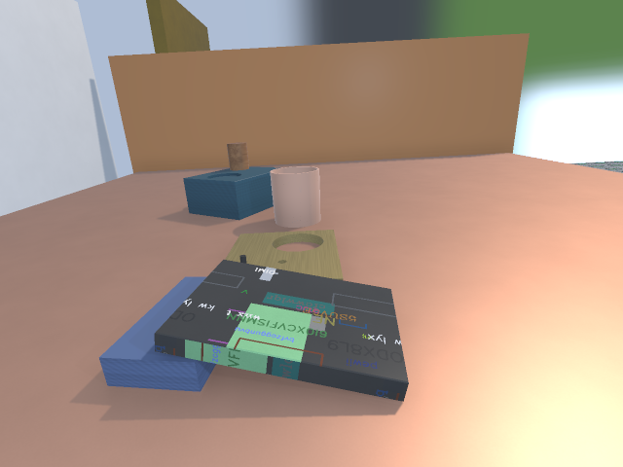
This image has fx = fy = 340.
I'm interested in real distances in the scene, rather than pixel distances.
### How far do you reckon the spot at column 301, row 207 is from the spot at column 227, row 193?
roughly 106mm

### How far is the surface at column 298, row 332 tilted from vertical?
roughly 80°

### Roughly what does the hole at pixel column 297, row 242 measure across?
roughly 48mm

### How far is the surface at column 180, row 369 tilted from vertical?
roughly 0°

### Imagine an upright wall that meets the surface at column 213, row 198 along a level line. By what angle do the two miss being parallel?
roughly 0°

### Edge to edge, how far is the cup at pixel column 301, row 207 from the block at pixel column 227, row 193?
roughly 43mm

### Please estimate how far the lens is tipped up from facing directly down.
roughly 71°

